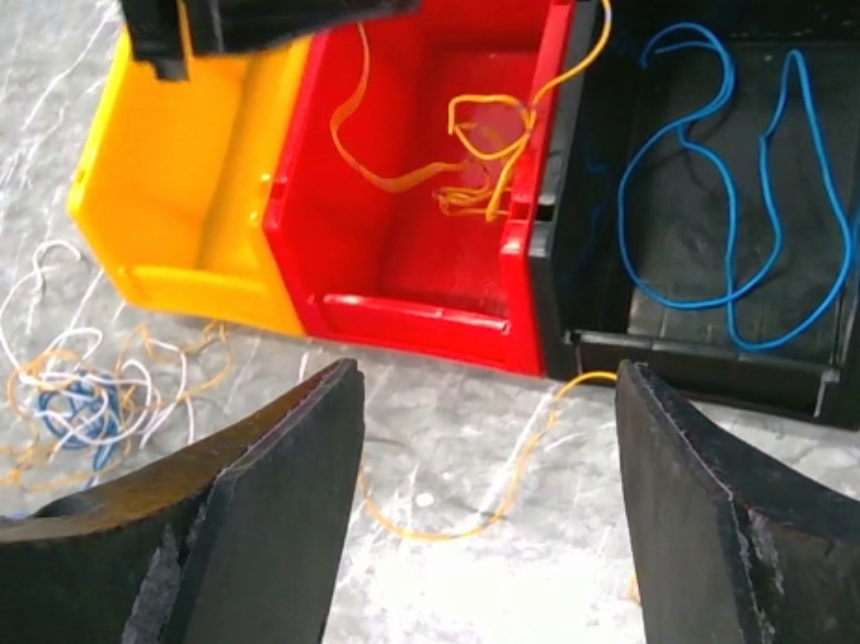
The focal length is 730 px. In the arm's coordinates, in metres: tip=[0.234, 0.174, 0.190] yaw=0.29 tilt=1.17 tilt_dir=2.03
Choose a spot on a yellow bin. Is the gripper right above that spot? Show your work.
Yellow bin: at (179, 159)
Where the gripper would land: (663, 430)
Gap right in the image ≈ -0.253 m
Gap up in the image ≈ 0.150 m
Image right, in the arm's axes = (cos(yaw), sin(yaw)) = (cos(0.29), sin(0.29)) = (0.958, 0.286)
Image up, in the arm's axes = (-sin(yaw), cos(yaw)) = (-0.286, 0.958)
Move = gap right × image right + gap up × image up = -0.253 × (0.958, 0.286) + 0.150 × (-0.286, 0.958) = (-0.285, 0.071) m
Target = tip + move = (0.234, 0.174) + (-0.285, 0.071) = (-0.051, 0.245) m
Length of the move = √((-0.285)² + 0.071²) = 0.294 m
Lined up (within 0.02 m)? 0.294 ≥ 0.02, so no
